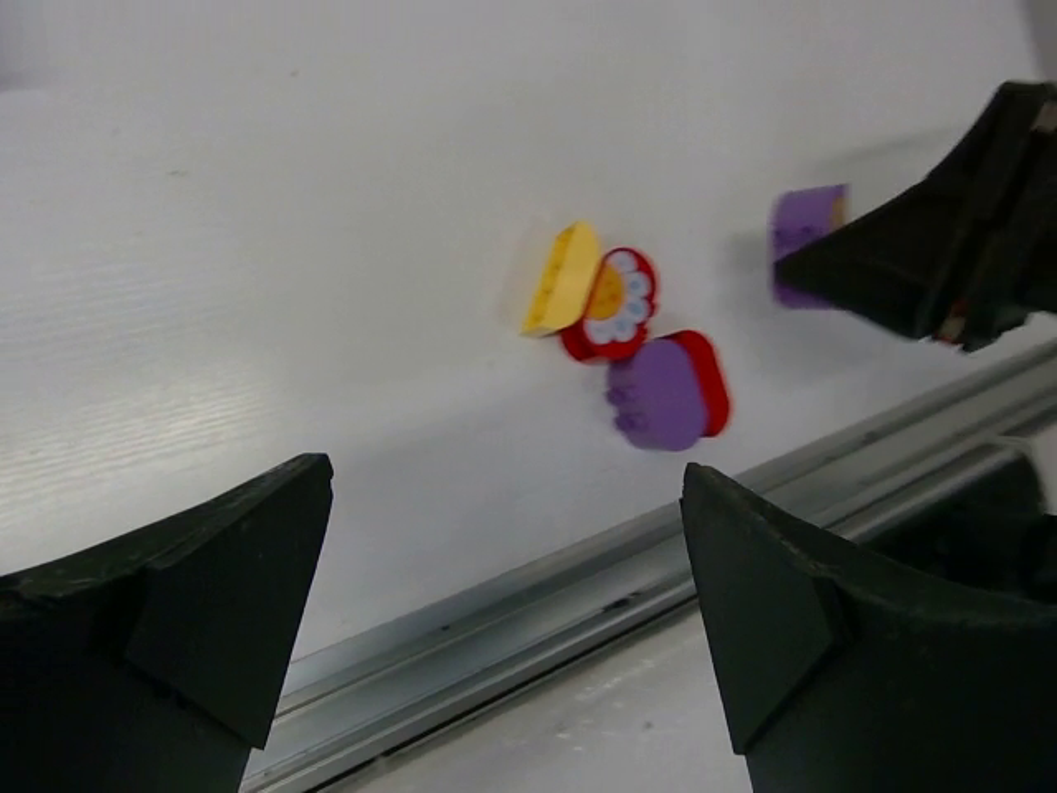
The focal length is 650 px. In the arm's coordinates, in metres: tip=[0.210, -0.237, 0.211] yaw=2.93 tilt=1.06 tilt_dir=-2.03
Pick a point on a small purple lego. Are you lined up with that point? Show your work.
Small purple lego: at (654, 389)
Where the gripper would land, going straight down: (360, 478)
Offset right in the image ≈ 0.150 m
Offset up in the image ≈ 0.051 m
Image right, in the arm's axes = (cos(yaw), sin(yaw)) = (cos(2.93), sin(2.93)) = (-0.978, 0.210)
Image up, in the arm's axes = (-sin(yaw), cos(yaw)) = (-0.210, -0.978)
Move = offset right × image right + offset up × image up = 0.150 × (-0.978, 0.210) + 0.051 × (-0.210, -0.978) = (-0.157, -0.018) m
Goal = tip + move = (0.210, -0.237) + (-0.157, -0.018) = (0.053, -0.255) m
Length of the move = √((-0.157)² + (-0.018)²) = 0.158 m
Lined up (within 0.02 m)? 0.158 ≥ 0.02, so no
